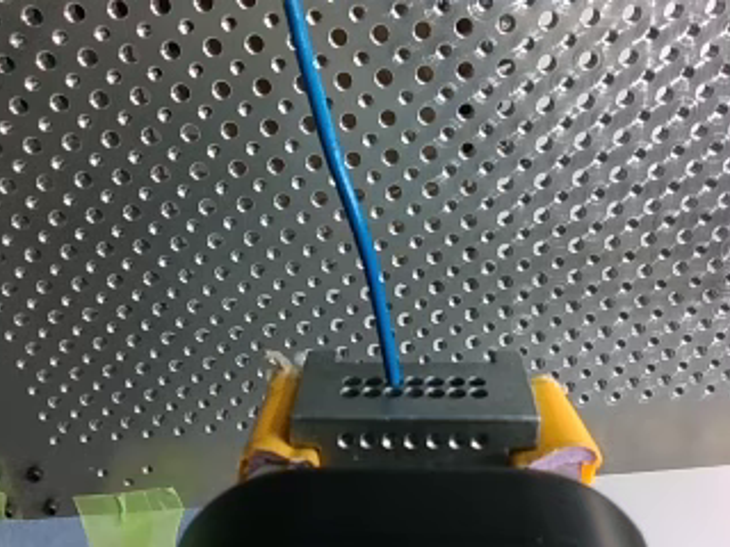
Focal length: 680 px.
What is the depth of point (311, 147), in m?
0.353
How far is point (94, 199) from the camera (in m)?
0.364
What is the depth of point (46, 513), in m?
0.472
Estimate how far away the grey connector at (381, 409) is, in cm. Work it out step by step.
True span ~ 4.1 cm
Endpoints: (293, 409), (537, 409)
Span in pixels = 537 - 293 = 244 px
Distance = focal length * true span / span in pixels = 680 * 4.1 / 244 = 11.4 cm
